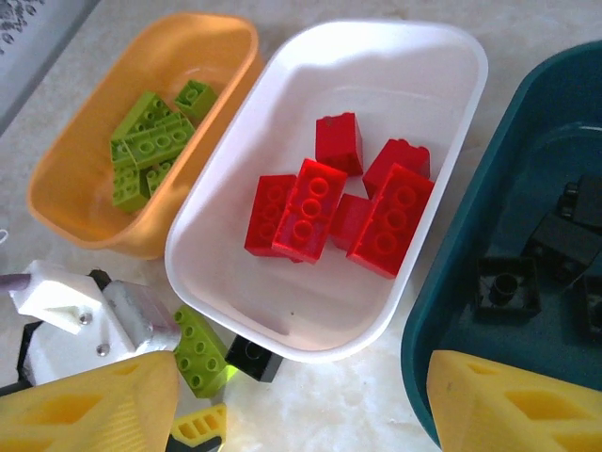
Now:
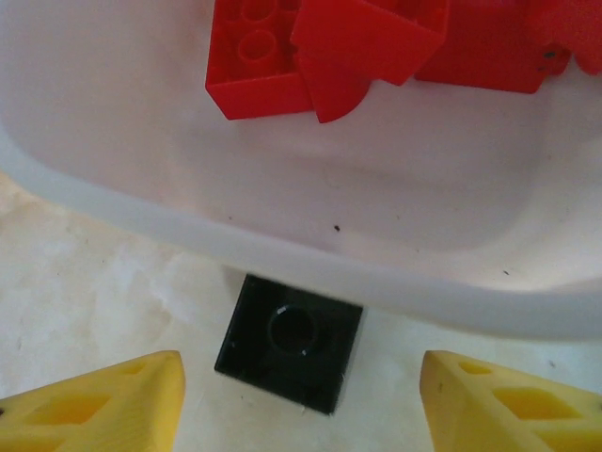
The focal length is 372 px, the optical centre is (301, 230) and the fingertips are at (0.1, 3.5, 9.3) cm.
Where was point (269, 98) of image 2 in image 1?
[271, 253]
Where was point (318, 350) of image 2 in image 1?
[260, 358]
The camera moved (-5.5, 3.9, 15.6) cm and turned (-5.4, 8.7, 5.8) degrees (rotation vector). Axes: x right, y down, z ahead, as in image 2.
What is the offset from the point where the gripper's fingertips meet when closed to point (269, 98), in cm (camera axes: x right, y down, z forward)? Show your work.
In image 1: (271, 253)
Lens distortion: small
Without the rotation = (271, 253) rotated by (5.4, -8.7, -5.8) degrees = (214, 224)
Parallax in y = 224 - 98 = 126 px
Pixels from centre = 224 - 230 = -6 px
Depth = (focal length * move down - pixels from centre * move ahead) / parallax = (372 * 3.9 - (-6) * 15.6) / 126 = (1450.8 - (-93.6)) / 126 = 1544.4 / 126 = 12.3 cm
Right of the camera = (x - centre x) * depth / focal length = (269 - 301) * 12.3 / 372 = -1.1 cm
Down from the camera = (y - centre y) * depth / focal length = (98 - 230) * 12.3 / 372 = -4.4 cm
From the fingertips = (right, down, depth) - fingertips = (-1.1, -4.4, 12.3) - (0.1, 3.5, 9.3) = (-1.2, -7.9, 3.0) cm
Between the fingers? no
